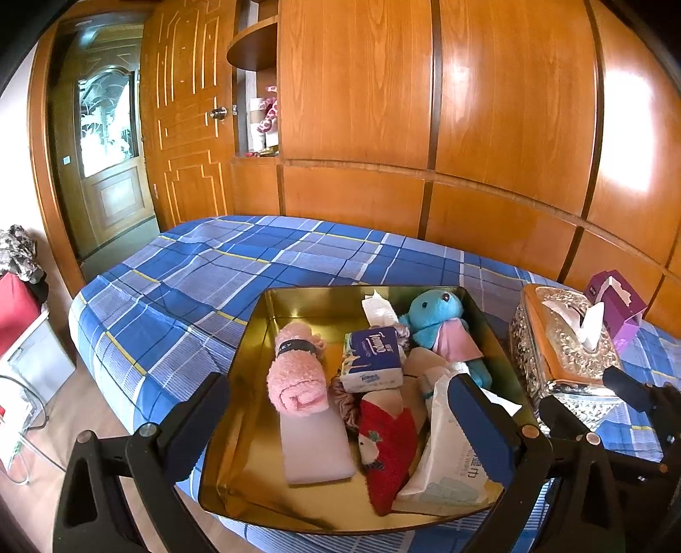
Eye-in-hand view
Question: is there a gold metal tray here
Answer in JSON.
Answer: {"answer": true}

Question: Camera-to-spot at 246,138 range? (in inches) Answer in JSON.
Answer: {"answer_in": 42.8}

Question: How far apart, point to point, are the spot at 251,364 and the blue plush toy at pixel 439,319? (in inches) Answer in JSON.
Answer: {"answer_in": 8.7}

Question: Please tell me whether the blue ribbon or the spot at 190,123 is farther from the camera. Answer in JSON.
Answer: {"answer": null}

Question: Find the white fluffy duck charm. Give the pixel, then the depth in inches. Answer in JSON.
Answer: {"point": null, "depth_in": null}

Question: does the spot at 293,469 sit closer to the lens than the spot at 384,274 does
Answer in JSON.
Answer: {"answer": true}

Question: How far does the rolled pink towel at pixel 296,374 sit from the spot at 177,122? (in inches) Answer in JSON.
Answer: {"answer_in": 64.1}

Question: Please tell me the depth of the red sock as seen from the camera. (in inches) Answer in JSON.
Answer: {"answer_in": 7.0}

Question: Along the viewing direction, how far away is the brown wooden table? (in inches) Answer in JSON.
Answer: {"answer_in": null}

